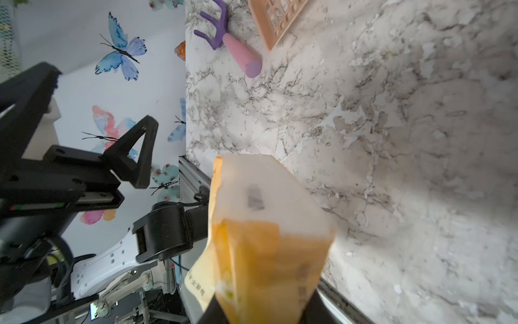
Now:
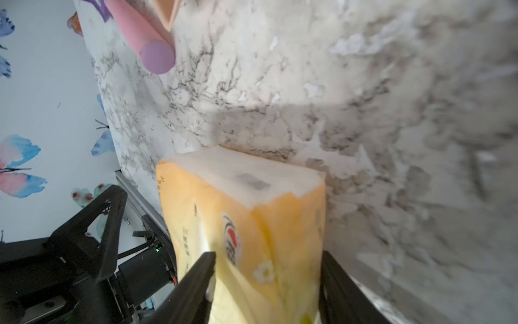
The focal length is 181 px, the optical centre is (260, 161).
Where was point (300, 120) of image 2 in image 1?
[332, 97]
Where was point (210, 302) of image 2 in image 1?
moved
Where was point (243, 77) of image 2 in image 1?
[303, 78]
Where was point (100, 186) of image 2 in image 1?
[167, 165]
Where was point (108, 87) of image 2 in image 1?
[196, 91]
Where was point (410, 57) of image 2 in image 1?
[379, 66]
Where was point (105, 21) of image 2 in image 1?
[214, 49]
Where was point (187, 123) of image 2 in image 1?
[260, 108]
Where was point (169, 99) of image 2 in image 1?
[250, 94]
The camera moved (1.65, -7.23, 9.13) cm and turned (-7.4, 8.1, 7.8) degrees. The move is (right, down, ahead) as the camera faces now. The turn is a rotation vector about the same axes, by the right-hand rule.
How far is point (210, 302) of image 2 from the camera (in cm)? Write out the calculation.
In image 1: it moved, so can't triangulate
Estimated depth ≈ 8.2 cm
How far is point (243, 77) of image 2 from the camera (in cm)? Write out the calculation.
In image 1: (303, 78)
Lens distortion: small, but non-square pixels can throw off triangulation
Estimated depth ≈ 10.7 cm
